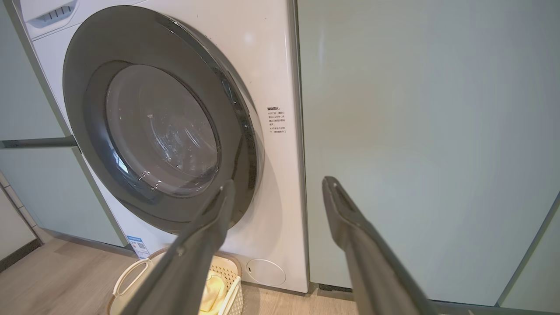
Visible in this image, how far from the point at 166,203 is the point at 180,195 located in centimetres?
4.2

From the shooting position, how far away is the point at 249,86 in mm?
355

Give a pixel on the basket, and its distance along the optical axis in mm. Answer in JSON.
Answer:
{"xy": [131, 280], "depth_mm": 527}

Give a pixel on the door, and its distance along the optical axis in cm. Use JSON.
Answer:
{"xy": [161, 127], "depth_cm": 47.3}

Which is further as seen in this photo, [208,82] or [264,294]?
[264,294]

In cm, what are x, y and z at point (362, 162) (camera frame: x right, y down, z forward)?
(14.4, 0.8, 36.6)

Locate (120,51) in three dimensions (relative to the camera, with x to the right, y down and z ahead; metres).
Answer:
(-0.295, -0.199, 0.385)

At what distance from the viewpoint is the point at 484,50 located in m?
0.262

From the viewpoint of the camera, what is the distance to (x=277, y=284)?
58.0 cm

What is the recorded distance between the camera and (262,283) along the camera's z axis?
1.955 feet

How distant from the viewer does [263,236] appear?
507mm

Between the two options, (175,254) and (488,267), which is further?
(488,267)

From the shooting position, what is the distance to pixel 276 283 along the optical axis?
58.0 centimetres

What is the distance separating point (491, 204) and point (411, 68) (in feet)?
0.910

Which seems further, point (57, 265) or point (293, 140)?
point (57, 265)

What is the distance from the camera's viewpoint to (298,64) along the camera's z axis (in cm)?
32.4

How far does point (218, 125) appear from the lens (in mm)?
377

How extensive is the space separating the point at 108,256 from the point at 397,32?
44.81 inches

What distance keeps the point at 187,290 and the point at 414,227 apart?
1.484 ft
